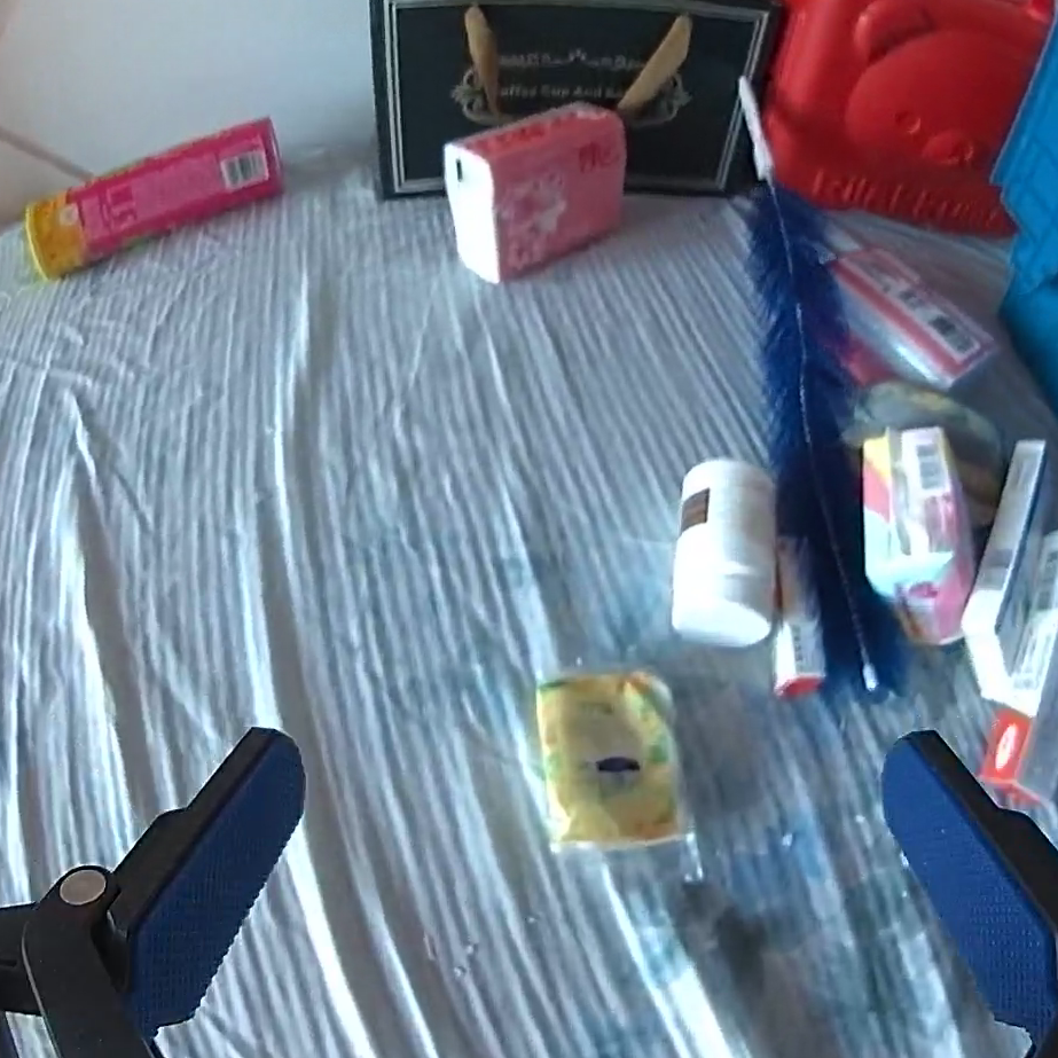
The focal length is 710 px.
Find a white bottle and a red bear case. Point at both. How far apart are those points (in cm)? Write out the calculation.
White bottle: pixel (725, 566), depth ~ 29.8 cm
Red bear case: pixel (896, 79), depth ~ 40.1 cm
Difference across the image ~ 37.6 cm
Depth difference = 40.1 - 29.8 = 10.3 cm
Total distance = sqrt(difference across the image**2 + depth difference**2) = sqrt(37.6**2 + 10.3**2) = 39.0 cm
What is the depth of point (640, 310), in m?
0.441
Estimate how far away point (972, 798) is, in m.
0.086
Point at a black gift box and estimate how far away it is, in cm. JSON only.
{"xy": [564, 79], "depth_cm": 41.6}
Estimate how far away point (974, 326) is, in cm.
40.4
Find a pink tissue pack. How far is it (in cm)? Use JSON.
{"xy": [535, 200], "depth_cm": 40.3}
